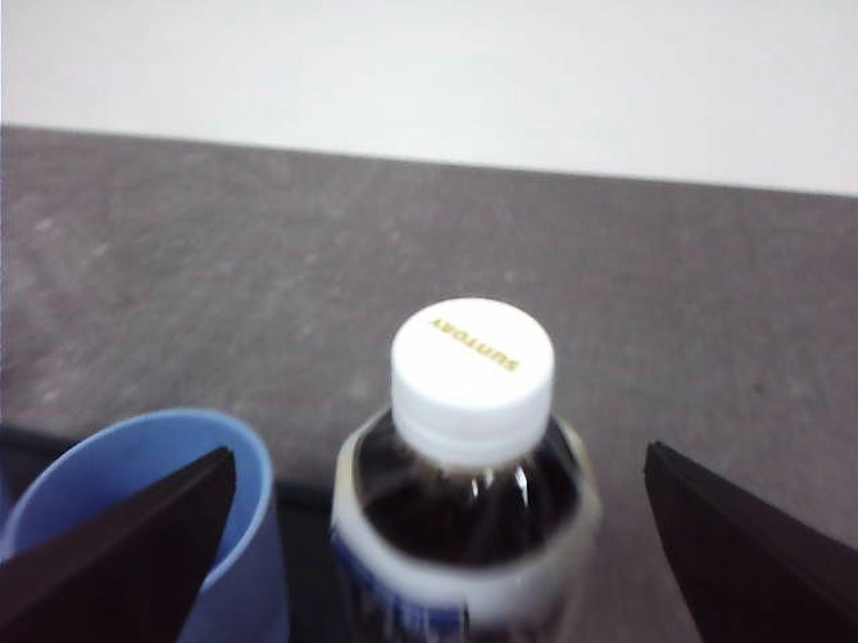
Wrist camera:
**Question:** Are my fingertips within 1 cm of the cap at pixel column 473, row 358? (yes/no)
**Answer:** no

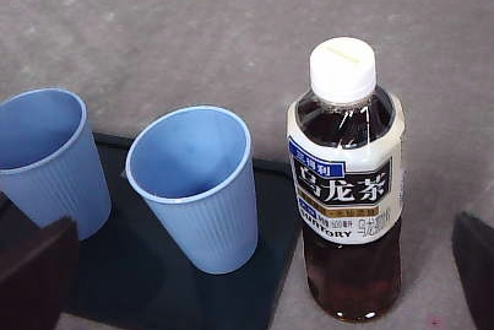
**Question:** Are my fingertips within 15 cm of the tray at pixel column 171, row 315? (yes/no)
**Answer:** no

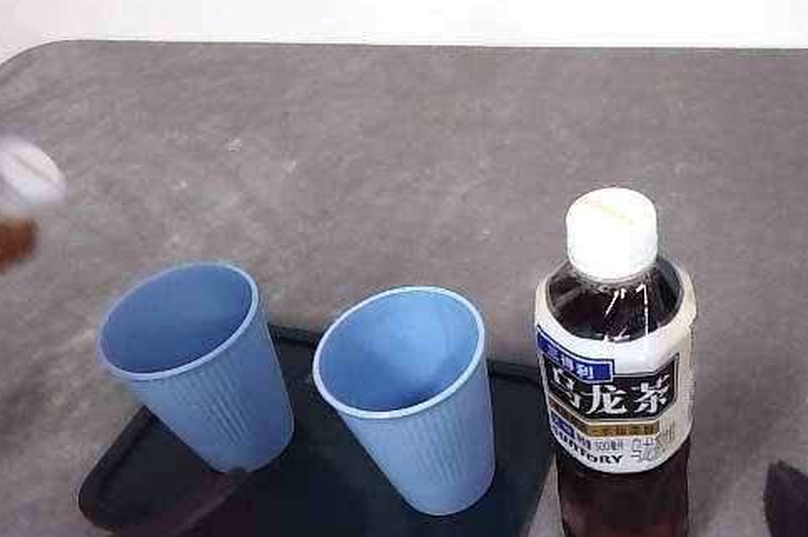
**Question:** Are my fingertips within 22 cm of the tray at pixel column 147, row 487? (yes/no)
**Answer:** no

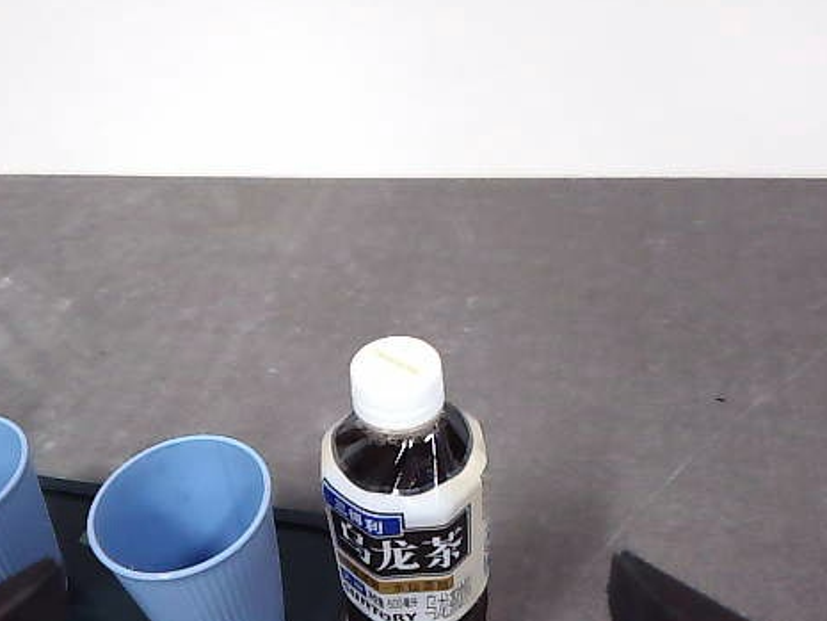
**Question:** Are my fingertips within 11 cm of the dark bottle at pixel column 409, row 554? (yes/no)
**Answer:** no

